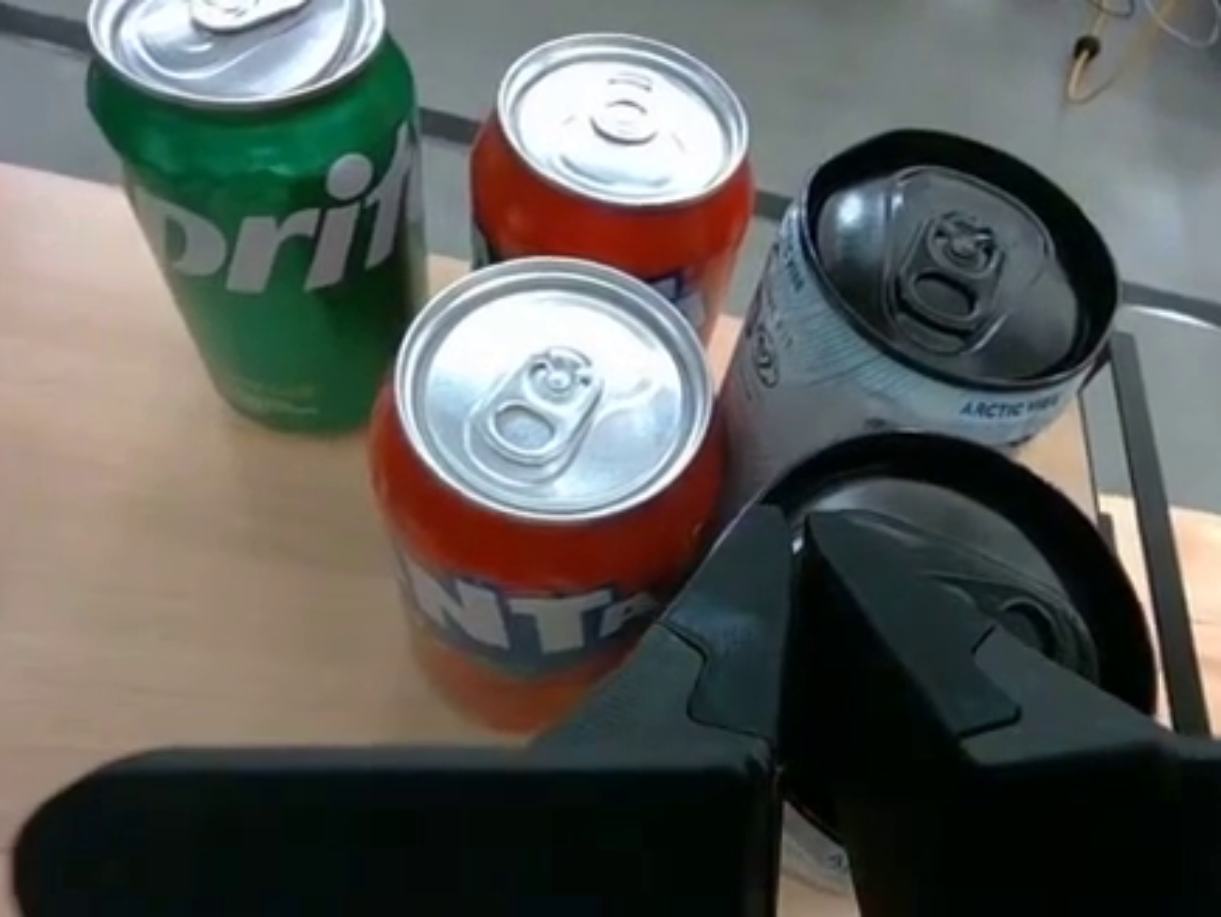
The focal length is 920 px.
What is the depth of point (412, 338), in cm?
15.6
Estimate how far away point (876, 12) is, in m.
2.20
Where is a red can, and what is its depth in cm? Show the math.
Pixel: (547, 454)
Endpoints: (390, 529), (720, 446)
Size in pixels = √((720 − 390)² + (529 − 446)²) = 340 px
Actual size ≈ 5.8 cm
Distance = focal length × actual size / size in pixels = 920 × 5.8 / 340 = 15.7 cm
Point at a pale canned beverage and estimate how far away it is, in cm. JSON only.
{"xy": [929, 324], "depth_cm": 13.9}
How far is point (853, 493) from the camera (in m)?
0.12
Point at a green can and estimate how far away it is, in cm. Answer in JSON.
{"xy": [254, 105], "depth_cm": 17.9}
